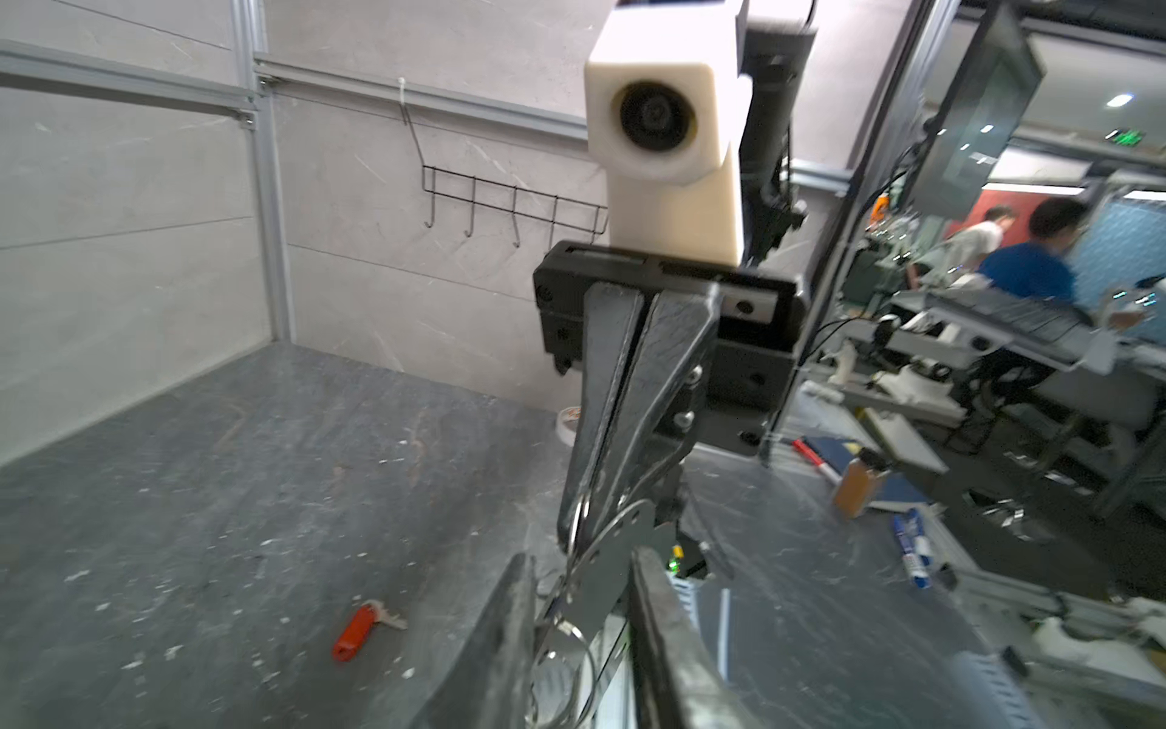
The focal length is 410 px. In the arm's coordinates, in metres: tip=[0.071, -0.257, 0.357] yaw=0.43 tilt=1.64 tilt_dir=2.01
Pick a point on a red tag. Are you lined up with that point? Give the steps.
Red tag: pixel (359, 627)
Going straight down, the gripper lands at: (572, 613)
Error right in the image ≈ -0.164 m
Error up in the image ≈ 0.205 m, ignoring height (the point only appears below the landing spot because of the viewpoint)
Image right, in the arm's axes = (cos(yaw), sin(yaw)) = (cos(0.43), sin(0.43)) = (0.909, 0.417)
Image up, in the arm's axes = (-sin(yaw), cos(yaw)) = (-0.417, 0.909)
Move = error right × image right + error up × image up = -0.164 × (0.909, 0.417) + 0.205 × (-0.417, 0.909) = (-0.235, 0.118) m
New position = tip + move = (0.071, -0.257) + (-0.235, 0.118) = (-0.164, -0.139) m
Length of the move = √((-0.235)² + 0.118²) = 0.263 m
Lined up (within 0.02 m)? 0.263 ≥ 0.02, so no
